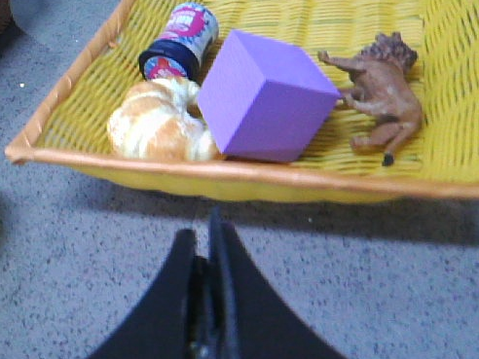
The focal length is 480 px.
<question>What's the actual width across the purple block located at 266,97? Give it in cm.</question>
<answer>8cm</answer>
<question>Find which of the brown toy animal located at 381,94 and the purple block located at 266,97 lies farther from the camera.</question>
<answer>the brown toy animal</answer>
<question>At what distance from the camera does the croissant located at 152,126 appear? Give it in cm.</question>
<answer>31cm</answer>
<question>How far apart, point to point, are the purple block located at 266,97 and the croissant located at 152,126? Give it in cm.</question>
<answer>8cm</answer>
